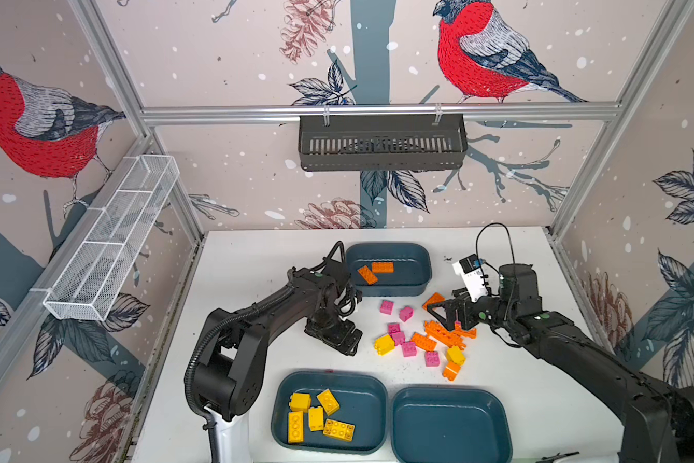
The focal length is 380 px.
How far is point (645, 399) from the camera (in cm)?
44.8
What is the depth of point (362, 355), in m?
0.965
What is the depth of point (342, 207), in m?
1.231
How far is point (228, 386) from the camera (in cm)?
50.5
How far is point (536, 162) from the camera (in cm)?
111.0
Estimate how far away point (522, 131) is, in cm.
103.2
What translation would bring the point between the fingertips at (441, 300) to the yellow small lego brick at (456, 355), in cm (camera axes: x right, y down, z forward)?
5.4, 14.4, 7.2
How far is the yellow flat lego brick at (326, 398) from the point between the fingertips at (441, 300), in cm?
35.1
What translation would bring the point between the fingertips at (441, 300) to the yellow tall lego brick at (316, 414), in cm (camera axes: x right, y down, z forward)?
-28.5, 25.1, -3.0
